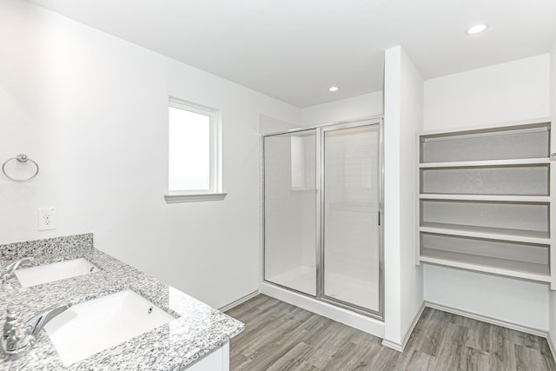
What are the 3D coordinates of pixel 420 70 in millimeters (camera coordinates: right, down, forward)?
(1381, -1115, 2670)

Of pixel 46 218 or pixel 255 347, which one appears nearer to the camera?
pixel 46 218

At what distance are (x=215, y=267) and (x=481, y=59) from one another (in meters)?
3.13

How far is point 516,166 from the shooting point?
2.35 m

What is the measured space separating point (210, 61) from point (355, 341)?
2729mm

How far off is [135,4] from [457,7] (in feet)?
6.52

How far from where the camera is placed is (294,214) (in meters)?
3.23

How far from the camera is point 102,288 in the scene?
3.88ft

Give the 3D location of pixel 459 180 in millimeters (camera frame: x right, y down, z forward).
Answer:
(1826, -53, 2768)

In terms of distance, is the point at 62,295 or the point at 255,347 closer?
the point at 62,295

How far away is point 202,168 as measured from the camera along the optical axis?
2.77m

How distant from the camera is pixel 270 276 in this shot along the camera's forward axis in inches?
129

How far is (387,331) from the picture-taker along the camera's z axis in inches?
89.0

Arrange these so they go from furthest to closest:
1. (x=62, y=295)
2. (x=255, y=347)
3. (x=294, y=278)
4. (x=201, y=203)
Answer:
(x=294, y=278) > (x=201, y=203) > (x=255, y=347) > (x=62, y=295)

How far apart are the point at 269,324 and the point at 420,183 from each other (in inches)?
79.3

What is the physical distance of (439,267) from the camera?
2898 millimetres

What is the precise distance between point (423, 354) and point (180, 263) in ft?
6.94

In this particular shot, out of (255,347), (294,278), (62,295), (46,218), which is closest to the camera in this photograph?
(62,295)

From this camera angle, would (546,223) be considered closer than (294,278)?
Yes

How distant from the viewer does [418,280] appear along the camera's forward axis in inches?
108

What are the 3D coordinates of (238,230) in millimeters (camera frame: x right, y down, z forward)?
(-434, 496, 3016)

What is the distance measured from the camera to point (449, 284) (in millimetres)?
2840

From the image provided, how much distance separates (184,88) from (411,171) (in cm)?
220
